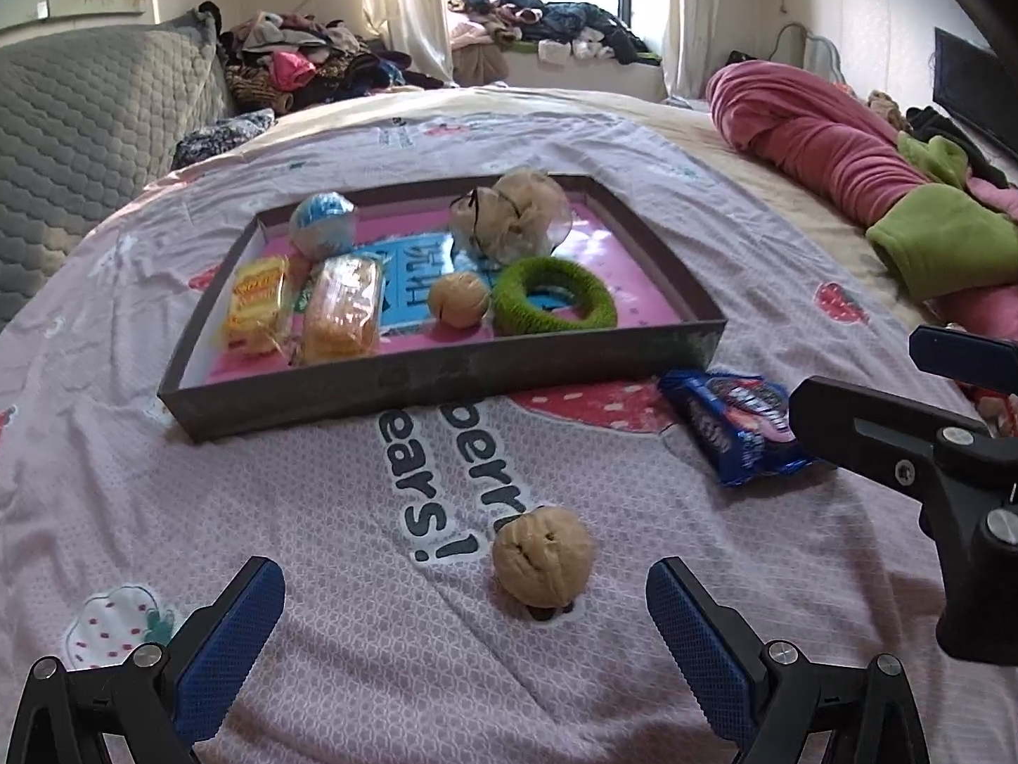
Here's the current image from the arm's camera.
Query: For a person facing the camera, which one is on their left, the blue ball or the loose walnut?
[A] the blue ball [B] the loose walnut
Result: B
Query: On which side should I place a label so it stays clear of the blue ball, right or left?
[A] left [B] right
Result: B
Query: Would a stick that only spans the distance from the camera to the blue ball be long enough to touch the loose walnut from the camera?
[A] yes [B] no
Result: A
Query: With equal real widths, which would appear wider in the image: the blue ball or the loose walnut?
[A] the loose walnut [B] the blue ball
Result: A
